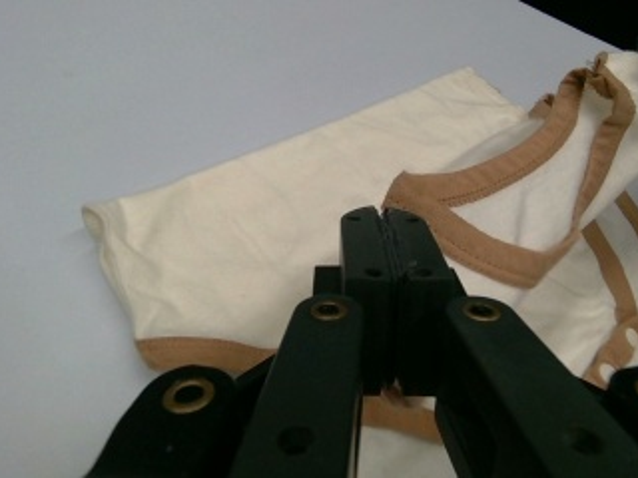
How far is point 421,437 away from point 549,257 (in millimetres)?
79

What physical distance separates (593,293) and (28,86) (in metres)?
0.333

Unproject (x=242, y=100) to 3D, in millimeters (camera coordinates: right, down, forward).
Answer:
(-48, -87, 276)

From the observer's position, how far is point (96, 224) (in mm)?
196

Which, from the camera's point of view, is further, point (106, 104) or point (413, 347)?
point (106, 104)

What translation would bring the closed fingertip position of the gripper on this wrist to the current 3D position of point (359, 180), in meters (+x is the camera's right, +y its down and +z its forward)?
(0.005, -0.040, 0.124)

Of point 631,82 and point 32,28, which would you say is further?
point 32,28

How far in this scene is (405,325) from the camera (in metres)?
0.081

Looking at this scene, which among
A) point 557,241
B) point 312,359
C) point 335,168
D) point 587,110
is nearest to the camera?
point 312,359

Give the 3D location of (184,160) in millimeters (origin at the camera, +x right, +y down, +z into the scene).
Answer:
(-72, -42, 238)

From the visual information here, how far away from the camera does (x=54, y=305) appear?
18.0 cm

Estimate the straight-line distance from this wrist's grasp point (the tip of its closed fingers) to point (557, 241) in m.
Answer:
0.076

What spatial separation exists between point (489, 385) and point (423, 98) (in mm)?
269

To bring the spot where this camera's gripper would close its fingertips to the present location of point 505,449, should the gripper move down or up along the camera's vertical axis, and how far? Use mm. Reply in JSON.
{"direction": "down", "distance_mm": 19}

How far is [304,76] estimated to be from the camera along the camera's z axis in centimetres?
30.0

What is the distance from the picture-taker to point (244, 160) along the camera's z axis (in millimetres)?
238

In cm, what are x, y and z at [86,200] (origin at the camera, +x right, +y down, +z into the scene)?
(-11.1, -1.9, 21.6)

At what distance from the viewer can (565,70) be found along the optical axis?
0.351 meters

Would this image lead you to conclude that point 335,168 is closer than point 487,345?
No

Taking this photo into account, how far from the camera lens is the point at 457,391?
2.79 inches

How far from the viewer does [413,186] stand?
0.125 meters

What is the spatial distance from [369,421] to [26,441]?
116mm

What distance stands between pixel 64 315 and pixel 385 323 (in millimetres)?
149

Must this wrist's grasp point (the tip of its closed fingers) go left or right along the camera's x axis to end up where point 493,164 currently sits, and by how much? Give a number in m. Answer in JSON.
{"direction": "right", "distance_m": 0.045}

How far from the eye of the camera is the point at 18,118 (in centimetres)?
24.7

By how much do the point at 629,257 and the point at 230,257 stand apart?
0.208 metres

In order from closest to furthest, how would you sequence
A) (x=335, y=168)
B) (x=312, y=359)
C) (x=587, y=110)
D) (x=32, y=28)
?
1. (x=312, y=359)
2. (x=587, y=110)
3. (x=335, y=168)
4. (x=32, y=28)
